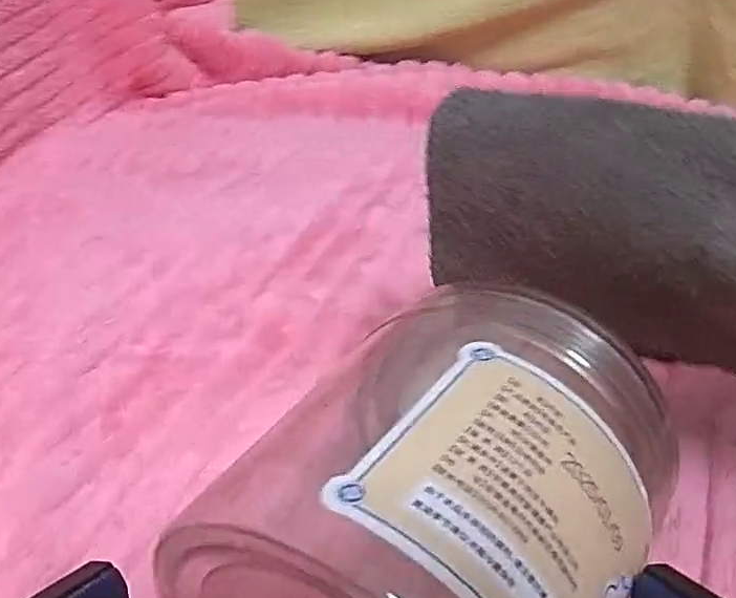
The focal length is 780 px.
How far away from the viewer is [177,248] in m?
0.364

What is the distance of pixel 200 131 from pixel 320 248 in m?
0.184

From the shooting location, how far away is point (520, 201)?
187 millimetres

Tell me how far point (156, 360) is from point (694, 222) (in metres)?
0.203

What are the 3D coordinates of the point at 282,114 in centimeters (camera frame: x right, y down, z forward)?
(-5.3, -11.6, 49.1)

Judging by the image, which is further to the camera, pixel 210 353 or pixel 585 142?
pixel 210 353

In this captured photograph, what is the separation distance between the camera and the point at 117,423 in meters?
0.267

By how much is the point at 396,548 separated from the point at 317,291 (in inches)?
8.46

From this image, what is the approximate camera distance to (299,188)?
398mm

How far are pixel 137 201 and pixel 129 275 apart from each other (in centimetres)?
7.8

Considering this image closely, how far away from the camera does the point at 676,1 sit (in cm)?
46.5

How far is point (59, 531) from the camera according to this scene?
228 millimetres

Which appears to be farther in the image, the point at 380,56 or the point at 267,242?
the point at 380,56

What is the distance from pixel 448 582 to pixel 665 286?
9.7 centimetres

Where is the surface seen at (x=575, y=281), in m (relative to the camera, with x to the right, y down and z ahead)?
(0.049, -0.005, 0.184)

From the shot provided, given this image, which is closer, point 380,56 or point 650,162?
point 650,162

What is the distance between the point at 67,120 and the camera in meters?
0.523

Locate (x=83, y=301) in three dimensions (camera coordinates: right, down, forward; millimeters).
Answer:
(-126, -1, 338)

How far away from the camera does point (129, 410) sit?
0.272 meters

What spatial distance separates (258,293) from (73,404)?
86mm

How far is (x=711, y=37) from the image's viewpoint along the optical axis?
46.7cm

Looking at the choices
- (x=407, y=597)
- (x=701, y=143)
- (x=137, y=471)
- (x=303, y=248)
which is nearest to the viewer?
(x=407, y=597)

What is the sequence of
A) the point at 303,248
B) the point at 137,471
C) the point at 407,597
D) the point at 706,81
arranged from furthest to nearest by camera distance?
the point at 706,81, the point at 303,248, the point at 137,471, the point at 407,597
